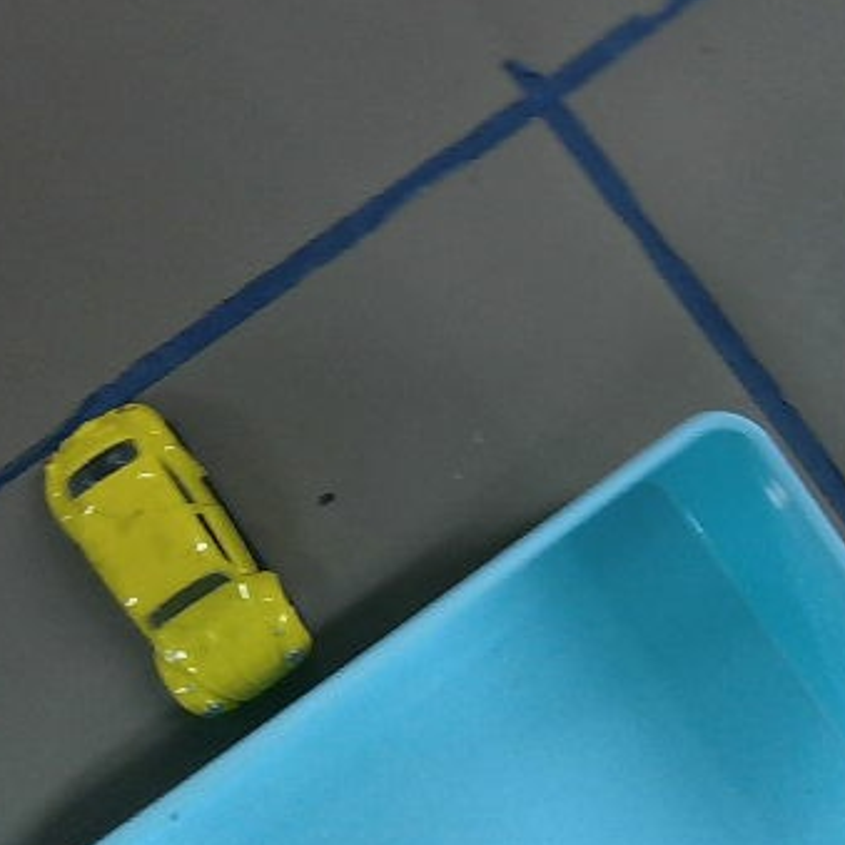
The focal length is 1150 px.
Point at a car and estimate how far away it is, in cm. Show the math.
Location: (130, 492)
Opposite edges: (85, 425), (260, 689)
Size in the image = sqrt((260 - 85)^2 + (689 - 425)^2) = 317 px
Actual size ≈ 10.4 cm
Depth = focal length * actual size / size in the image = 1150 * 10.4 / 317 = 37.7 cm
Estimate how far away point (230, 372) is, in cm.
40.3
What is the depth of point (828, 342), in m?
0.407
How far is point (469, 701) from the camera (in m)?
0.395
